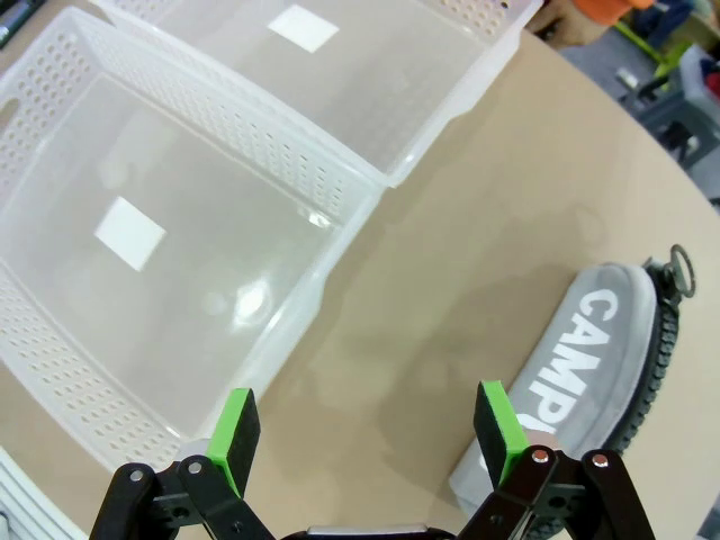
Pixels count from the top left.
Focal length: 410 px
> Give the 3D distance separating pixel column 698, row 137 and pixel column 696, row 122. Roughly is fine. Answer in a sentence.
Going straight from pixel column 698, row 137 to pixel column 696, row 122 covers 0.08 metres.
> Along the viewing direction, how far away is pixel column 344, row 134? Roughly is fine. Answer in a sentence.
The distance between the lens and pixel column 344, row 134 is 0.28 metres.
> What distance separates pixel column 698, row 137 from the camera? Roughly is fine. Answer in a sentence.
Relative to the camera, pixel column 698, row 137 sits at a depth of 1.03 metres.
